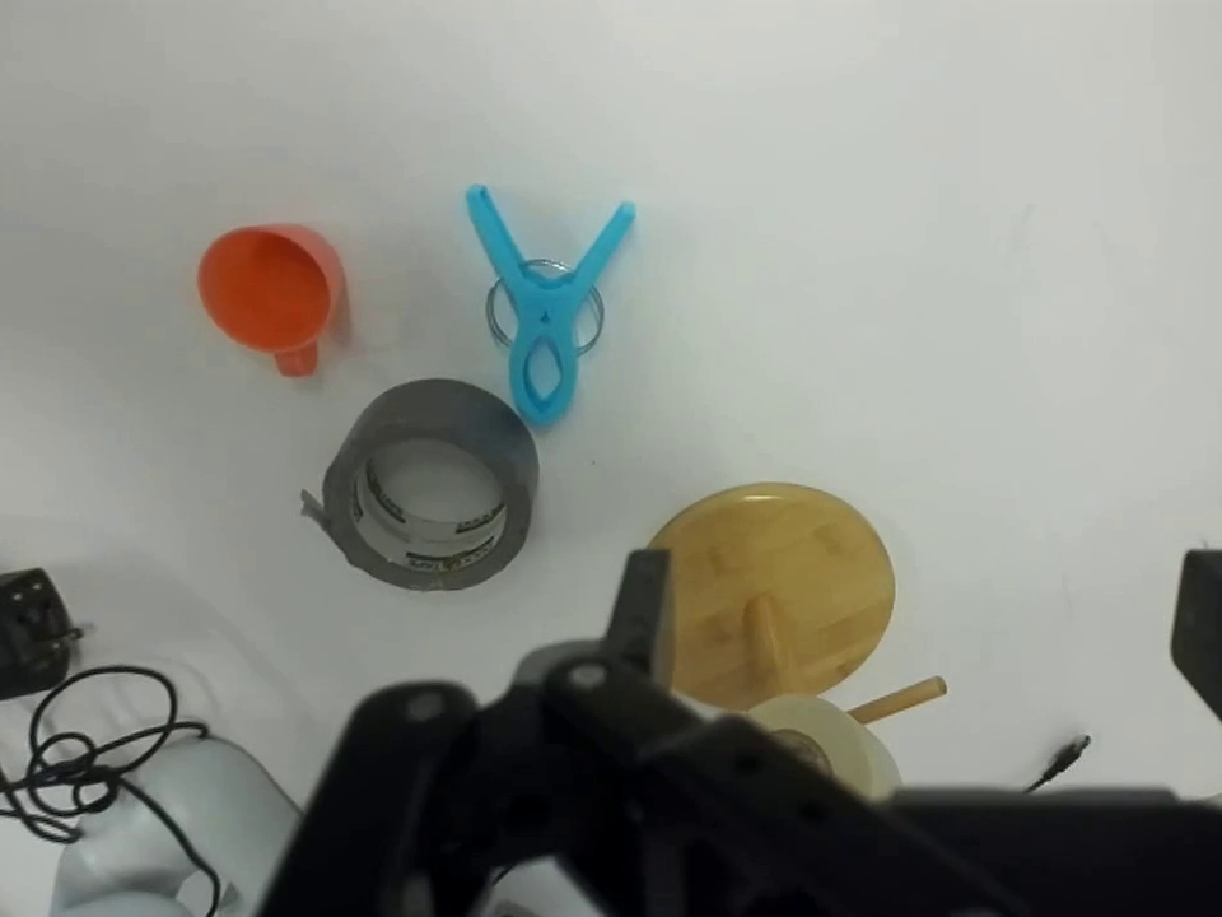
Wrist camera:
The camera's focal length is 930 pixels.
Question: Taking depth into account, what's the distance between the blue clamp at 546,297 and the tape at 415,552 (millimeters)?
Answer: I get 160 mm.

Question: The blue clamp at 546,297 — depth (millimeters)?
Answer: Somewhere near 456 mm.

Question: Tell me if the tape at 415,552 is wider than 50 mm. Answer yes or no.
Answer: yes

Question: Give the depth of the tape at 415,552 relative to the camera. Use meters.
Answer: Roughly 0.505 m.

